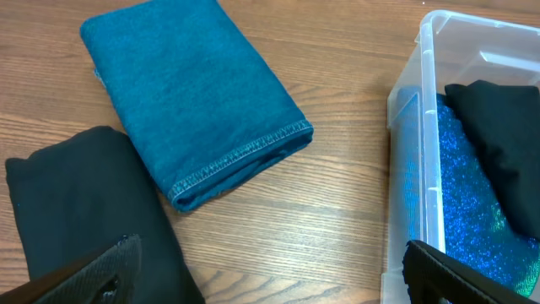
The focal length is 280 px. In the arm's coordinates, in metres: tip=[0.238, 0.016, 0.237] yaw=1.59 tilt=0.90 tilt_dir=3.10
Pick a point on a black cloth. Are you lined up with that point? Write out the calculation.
Black cloth: at (495, 109)
Where the gripper would land, going straight down: (254, 271)
Gap right in the image ≈ 0.296 m
Gap up in the image ≈ 0.184 m
Image right, in the arm's axes = (cos(yaw), sin(yaw)) = (cos(1.59), sin(1.59)) = (-0.019, 1.000)
Image up, in the arm's axes = (-sin(yaw), cos(yaw)) = (-1.000, -0.019)
Move = gap right · image right + gap up · image up = 0.296 · (-0.019, 1.000) + 0.184 · (-1.000, -0.019) = (-0.190, 0.293) m
Target = tip + move = (0.238, 0.016) + (-0.190, 0.293) = (0.048, 0.309) m
Distance to move = √((-0.190)² + 0.293²) = 0.349 m
Lined up (within 0.02 m)? 0.349 ≥ 0.02, so no
